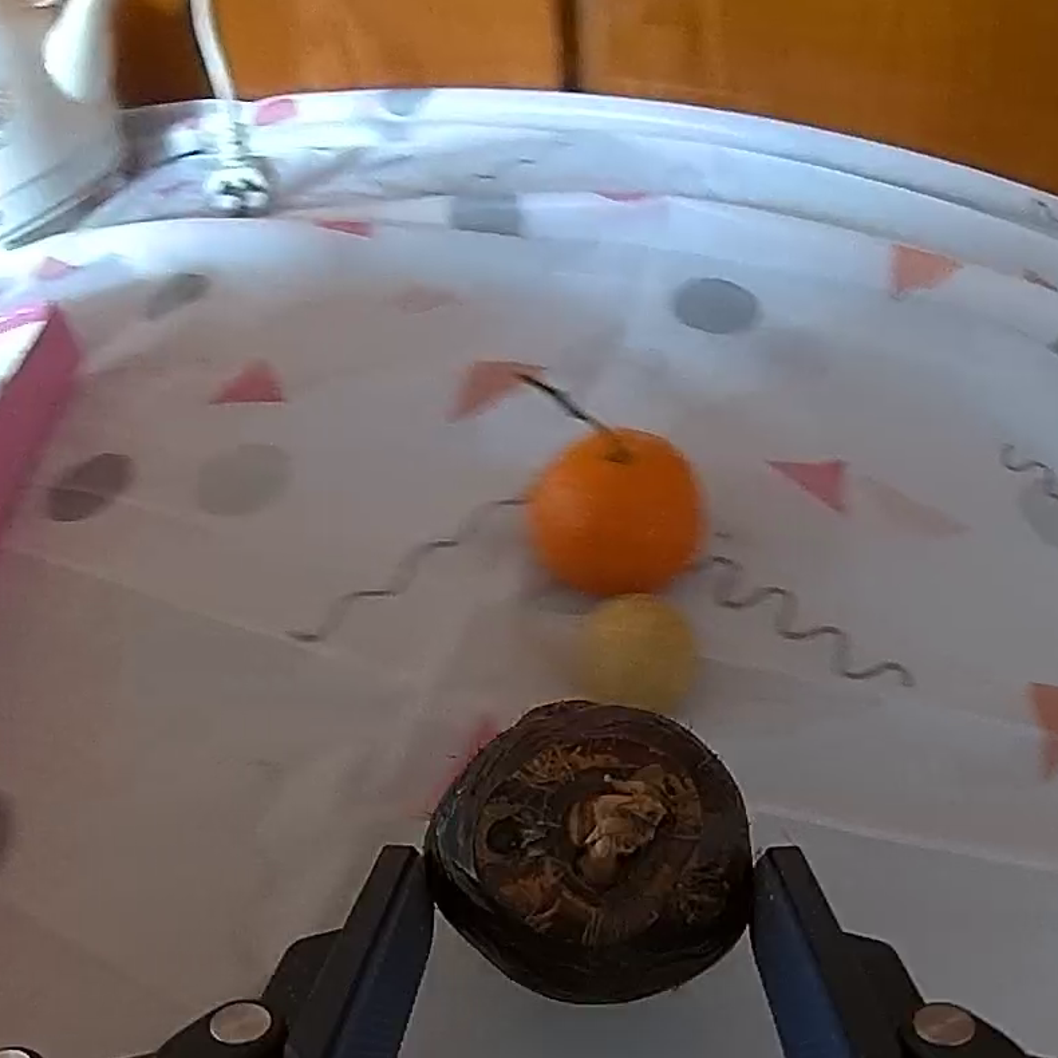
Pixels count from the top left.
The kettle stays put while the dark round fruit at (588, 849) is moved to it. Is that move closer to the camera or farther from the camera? farther
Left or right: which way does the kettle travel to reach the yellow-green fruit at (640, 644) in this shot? right
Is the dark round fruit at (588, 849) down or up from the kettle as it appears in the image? down
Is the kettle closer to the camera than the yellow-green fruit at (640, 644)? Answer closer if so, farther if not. farther
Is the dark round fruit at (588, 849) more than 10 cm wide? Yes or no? no
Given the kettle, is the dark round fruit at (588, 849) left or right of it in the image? right
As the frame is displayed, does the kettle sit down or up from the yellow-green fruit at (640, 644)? up
